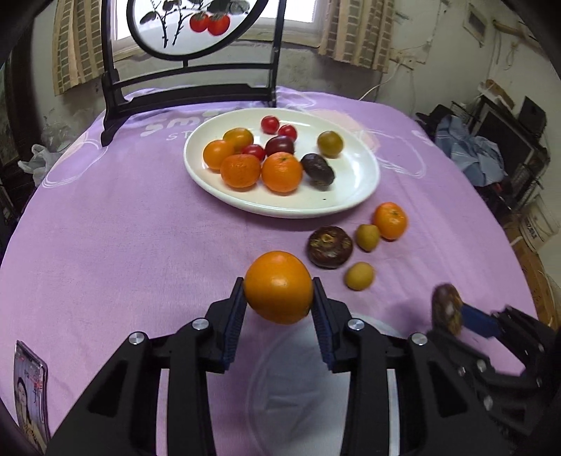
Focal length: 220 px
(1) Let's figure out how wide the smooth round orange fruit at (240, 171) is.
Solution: About 4.3 centimetres.
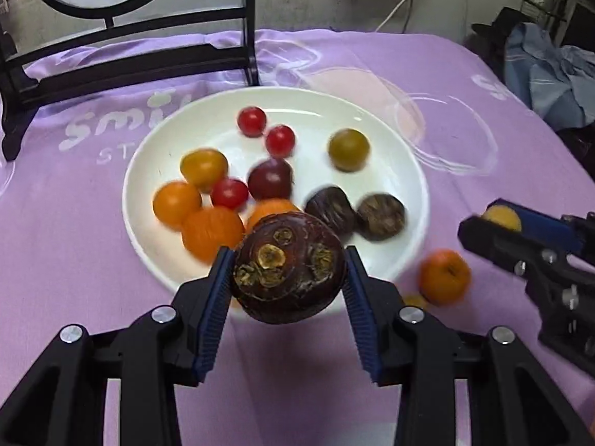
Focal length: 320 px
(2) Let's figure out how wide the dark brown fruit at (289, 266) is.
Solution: About 4.2 centimetres.
